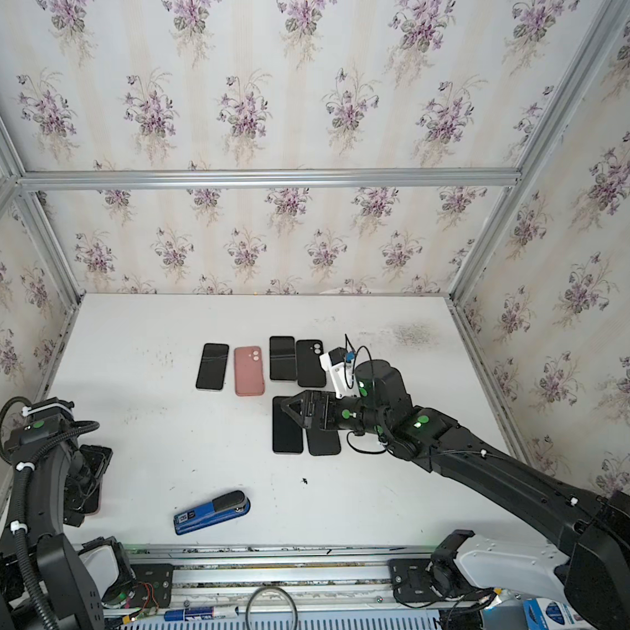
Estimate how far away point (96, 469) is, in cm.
72.6
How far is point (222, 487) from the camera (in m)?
0.86
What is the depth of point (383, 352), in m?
1.12
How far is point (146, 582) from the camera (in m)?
0.73
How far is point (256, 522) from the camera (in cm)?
82.1
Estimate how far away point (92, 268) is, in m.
1.21
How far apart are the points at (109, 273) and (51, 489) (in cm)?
84.6
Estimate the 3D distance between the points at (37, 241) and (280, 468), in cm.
84.6
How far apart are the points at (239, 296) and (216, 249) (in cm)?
16.7
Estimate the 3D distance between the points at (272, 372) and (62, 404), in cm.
52.7
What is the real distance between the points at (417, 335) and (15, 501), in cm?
102.5
